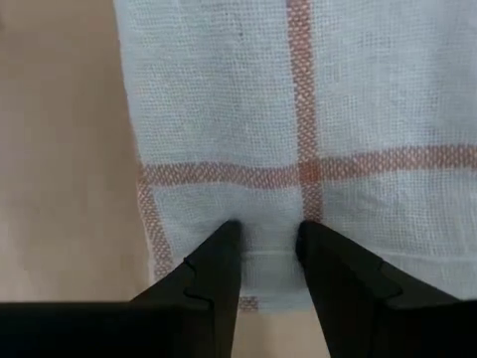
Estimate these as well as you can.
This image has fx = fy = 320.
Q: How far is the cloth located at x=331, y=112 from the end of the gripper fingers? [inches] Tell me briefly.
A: Around 1.7 inches to the cloth.
